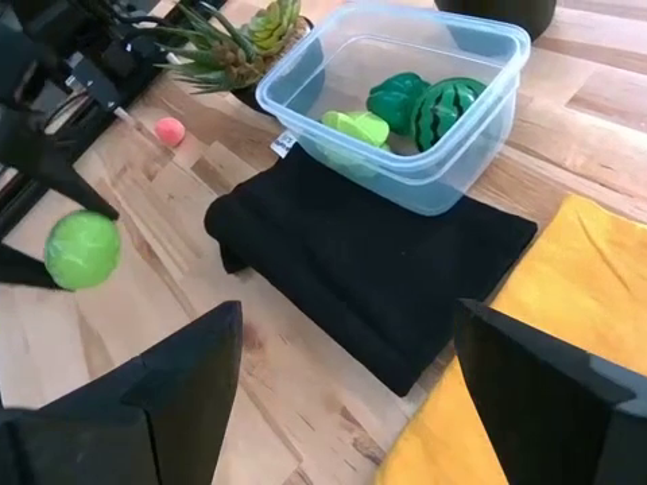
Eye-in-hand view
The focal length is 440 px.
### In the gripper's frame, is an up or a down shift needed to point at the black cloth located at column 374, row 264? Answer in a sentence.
In the gripper frame, pointing straight at the black cloth located at column 374, row 264 requires the gripper to move down.

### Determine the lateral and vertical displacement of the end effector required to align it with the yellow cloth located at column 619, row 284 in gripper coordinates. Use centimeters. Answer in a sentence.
The sideways and vertical offset from the gripper's axis to the yellow cloth located at column 619, row 284 is 16.3 centimeters right and 5.3 centimeters down.

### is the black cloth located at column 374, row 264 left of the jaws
No.

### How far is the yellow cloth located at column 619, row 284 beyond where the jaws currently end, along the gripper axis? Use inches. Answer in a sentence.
Along the gripper's pointing direction, the yellow cloth located at column 619, row 284 lies ahead of the fingertips by 5.0 inches.

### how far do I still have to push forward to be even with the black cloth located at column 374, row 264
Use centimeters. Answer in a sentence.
The forward distance from the fingertips along the gripper's pointing direction to the black cloth located at column 374, row 264 is 19.7 centimeters.

